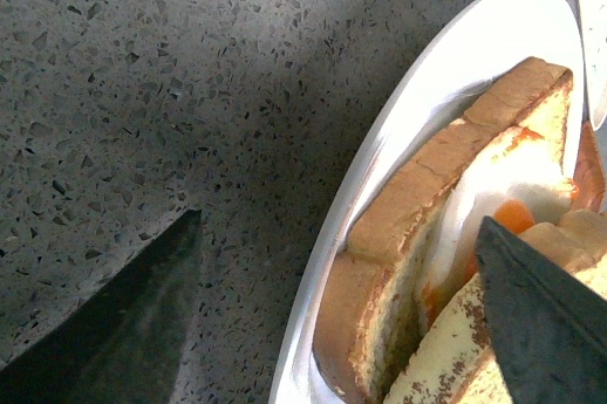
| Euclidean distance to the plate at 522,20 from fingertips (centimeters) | 11 |
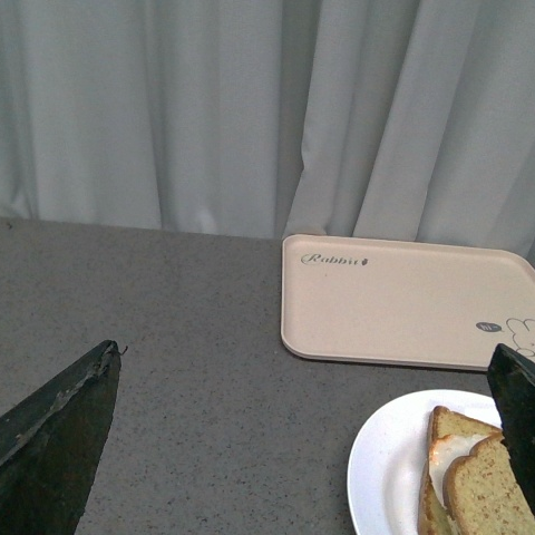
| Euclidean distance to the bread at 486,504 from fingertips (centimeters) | 28 |
